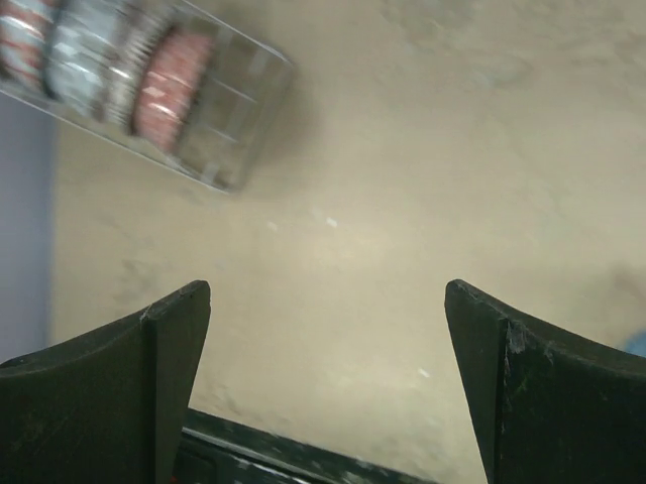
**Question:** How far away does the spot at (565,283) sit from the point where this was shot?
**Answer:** 30.7 cm

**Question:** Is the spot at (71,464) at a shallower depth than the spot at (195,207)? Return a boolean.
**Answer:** true

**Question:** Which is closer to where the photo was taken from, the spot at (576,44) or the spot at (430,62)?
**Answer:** the spot at (576,44)

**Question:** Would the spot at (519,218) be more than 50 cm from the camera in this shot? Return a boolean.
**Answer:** false

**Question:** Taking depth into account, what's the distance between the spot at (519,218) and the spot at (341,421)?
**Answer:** 25.4 cm

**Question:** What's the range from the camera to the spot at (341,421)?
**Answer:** 39.2 cm

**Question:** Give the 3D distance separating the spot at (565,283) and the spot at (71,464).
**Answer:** 33.0 cm

